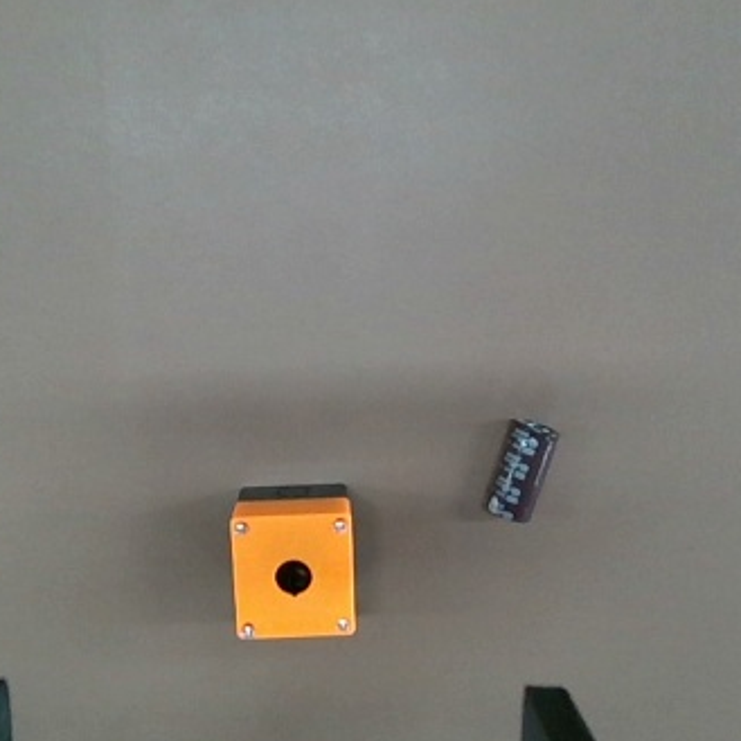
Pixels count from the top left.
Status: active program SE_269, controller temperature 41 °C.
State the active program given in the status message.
The active program is SE_269.
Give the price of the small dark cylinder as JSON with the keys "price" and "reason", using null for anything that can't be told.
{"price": null, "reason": "The photo doesn't show what it costs."}
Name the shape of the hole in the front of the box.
The hole is round.
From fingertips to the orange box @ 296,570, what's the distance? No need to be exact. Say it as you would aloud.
Thirty-eight centimetres
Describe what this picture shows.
An orange box with a dark base and a hole in its face lies on a plain greyish-brown surface, with a small dark cylinder with pale markings to its right and dark gripper tips at the bottom edge.
